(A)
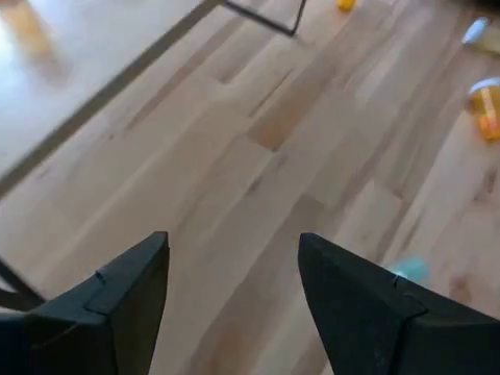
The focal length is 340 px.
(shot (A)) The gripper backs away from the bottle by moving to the left.
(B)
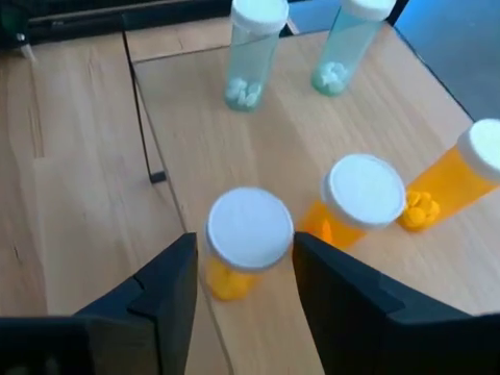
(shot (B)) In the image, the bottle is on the right.
